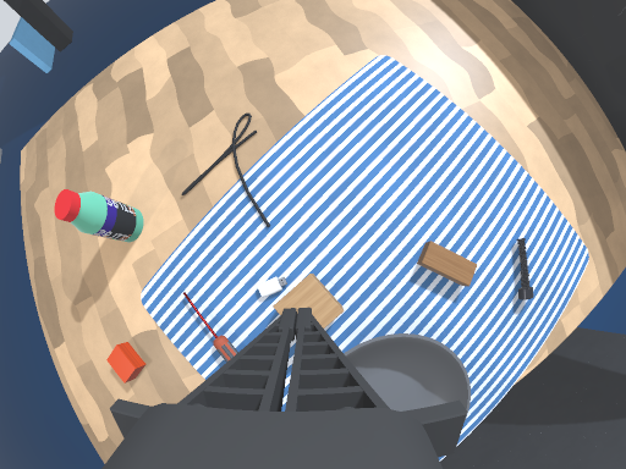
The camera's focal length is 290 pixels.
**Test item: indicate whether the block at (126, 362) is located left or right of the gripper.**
left

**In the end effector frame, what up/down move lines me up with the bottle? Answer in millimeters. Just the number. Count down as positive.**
-51

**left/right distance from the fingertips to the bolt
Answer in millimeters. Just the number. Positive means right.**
243

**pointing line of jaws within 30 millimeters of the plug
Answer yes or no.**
No.

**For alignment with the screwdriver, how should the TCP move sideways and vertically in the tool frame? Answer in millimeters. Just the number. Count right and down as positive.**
(-88, 81)

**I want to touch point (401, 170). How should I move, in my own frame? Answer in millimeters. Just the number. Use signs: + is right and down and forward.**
(104, -94, 161)

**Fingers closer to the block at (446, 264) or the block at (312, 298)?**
block at (312, 298)

